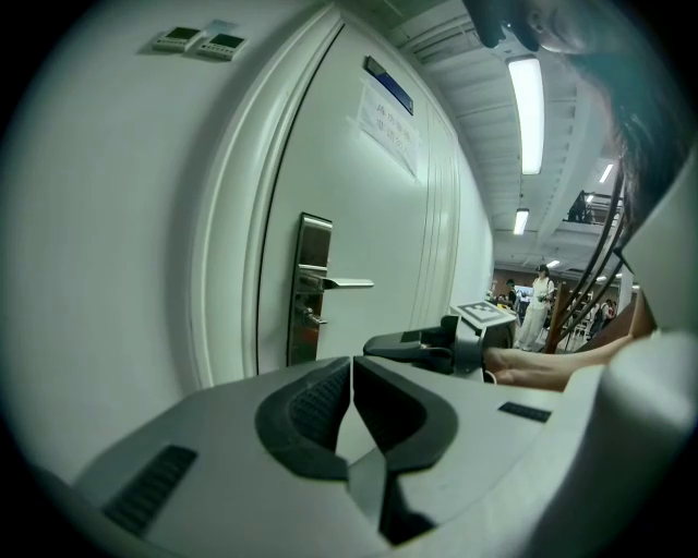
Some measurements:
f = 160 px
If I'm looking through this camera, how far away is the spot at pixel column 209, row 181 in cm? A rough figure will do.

Approximately 16 centimeters.

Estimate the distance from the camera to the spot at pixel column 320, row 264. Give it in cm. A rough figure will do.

It's about 32 centimeters away.

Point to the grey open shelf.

I'd need a view that shows the grey open shelf, and this one doesn't.

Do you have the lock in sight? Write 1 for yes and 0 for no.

1

